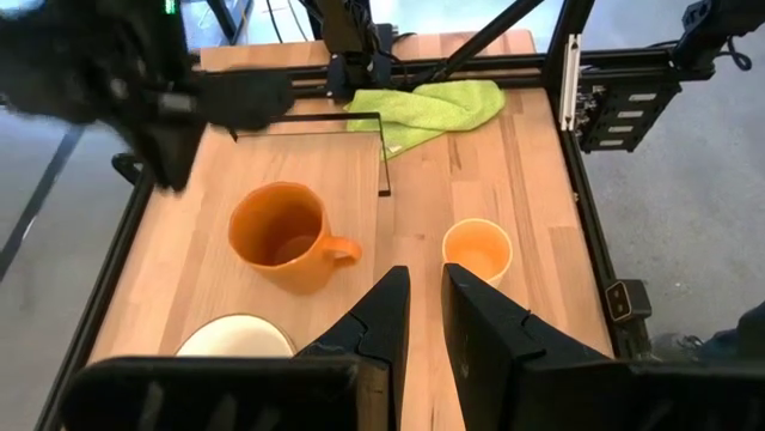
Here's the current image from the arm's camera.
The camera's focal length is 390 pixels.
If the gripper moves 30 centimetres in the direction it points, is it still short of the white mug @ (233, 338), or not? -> no
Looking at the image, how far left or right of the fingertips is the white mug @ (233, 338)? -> 123 millimetres to the left
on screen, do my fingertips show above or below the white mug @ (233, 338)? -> above
